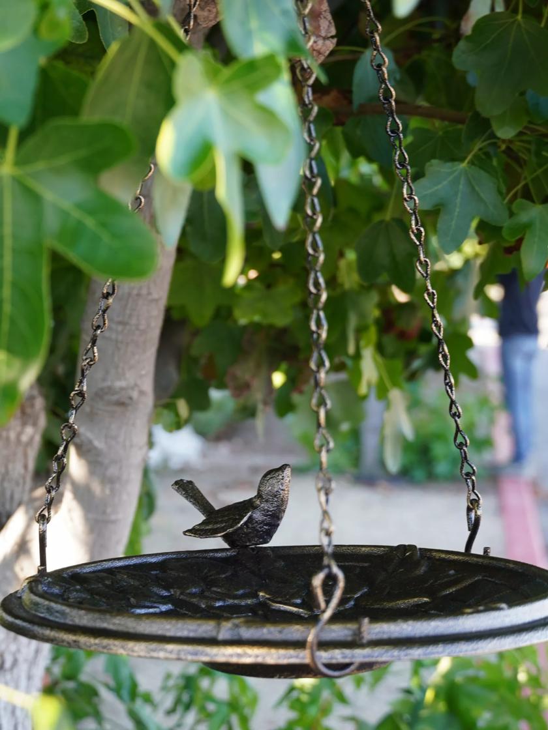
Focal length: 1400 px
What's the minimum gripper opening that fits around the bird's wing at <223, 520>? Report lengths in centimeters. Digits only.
1.5
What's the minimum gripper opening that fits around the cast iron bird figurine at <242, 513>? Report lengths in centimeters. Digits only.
2.8
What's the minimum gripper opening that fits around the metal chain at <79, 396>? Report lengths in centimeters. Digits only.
0.9
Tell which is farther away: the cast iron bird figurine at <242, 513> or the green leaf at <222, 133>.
cast iron bird figurine
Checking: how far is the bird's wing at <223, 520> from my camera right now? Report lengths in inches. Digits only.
33.5
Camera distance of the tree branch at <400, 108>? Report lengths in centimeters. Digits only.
100.5
